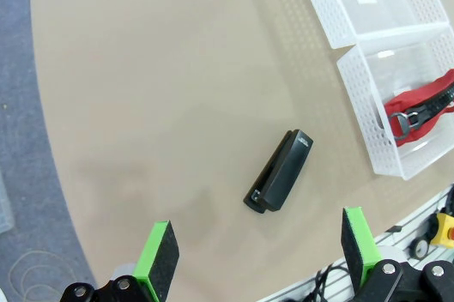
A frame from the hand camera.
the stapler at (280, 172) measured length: 12 centimetres
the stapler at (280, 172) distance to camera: 38 centimetres
